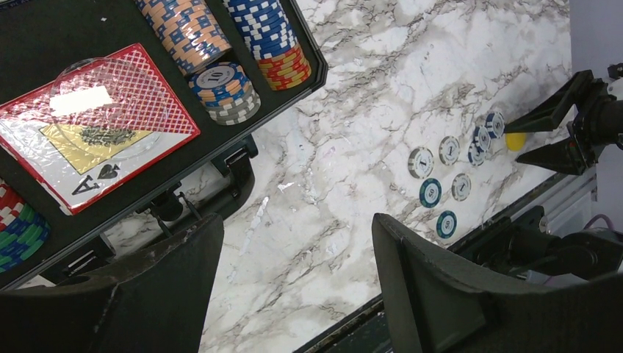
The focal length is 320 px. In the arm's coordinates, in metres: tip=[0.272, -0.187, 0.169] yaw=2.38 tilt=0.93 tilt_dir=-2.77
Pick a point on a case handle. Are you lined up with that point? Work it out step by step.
Case handle: pixel (239, 176)
Where the gripper would land, going straight down: (224, 194)
Gap right in the image ≈ 0.010 m
Gap up in the image ≈ 0.015 m
Image right, in the arm's axes = (cos(yaw), sin(yaw)) = (cos(2.38), sin(2.38)) = (-0.724, 0.690)
Image up, in the arm's axes = (-sin(yaw), cos(yaw)) = (-0.690, -0.724)
Move = gap right × image right + gap up × image up = 0.010 × (-0.724, 0.690) + 0.015 × (-0.690, -0.724) = (-0.018, -0.004) m
Target = tip + move = (0.272, -0.187) + (-0.018, -0.004) = (0.254, -0.191) m
Distance to move = √((-0.018)² + (-0.004)²) = 0.018 m
Lined up (within 0.02 m)? 0.018 < 0.02, so yes
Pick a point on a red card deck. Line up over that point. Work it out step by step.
Red card deck: pixel (95, 136)
Where the gripper would land, going straight down: (224, 194)
Gap right in the image ≈ -0.085 m
Gap up in the image ≈ 0.042 m
Image right, in the arm's axes = (cos(yaw), sin(yaw)) = (cos(2.38), sin(2.38)) = (-0.724, 0.690)
Image up, in the arm's axes = (-sin(yaw), cos(yaw)) = (-0.690, -0.724)
Move = gap right × image right + gap up × image up = -0.085 × (-0.724, 0.690) + 0.042 × (-0.690, -0.724) = (0.033, -0.089) m
Target = tip + move = (0.272, -0.187) + (0.033, -0.089) = (0.305, -0.276) m
Distance to move = √(0.033² + (-0.089)²) = 0.095 m
Lined up before the move (within 0.02 m)? 0.095 ≥ 0.02, so no
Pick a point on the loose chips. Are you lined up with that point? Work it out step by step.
Loose chips: pixel (461, 187)
Where the gripper would land, going straight down: (224, 194)
Gap right in the image ≈ 0.341 m
Gap up in the image ≈ -0.010 m, ignoring height (the point only appears above the landing spot because of the viewpoint)
Image right, in the arm's axes = (cos(yaw), sin(yaw)) = (cos(2.38), sin(2.38)) = (-0.724, 0.690)
Image up, in the arm's axes = (-sin(yaw), cos(yaw)) = (-0.690, -0.724)
Move = gap right × image right + gap up × image up = 0.341 × (-0.724, 0.690) + (-0.010) × (-0.690, -0.724) = (-0.240, 0.243) m
Target = tip + move = (0.272, -0.187) + (-0.240, 0.243) = (0.032, 0.056) m
Distance to move = √((-0.240)² + 0.243²) = 0.342 m
Lined up (within 0.02 m)? 0.342 ≥ 0.02, so no
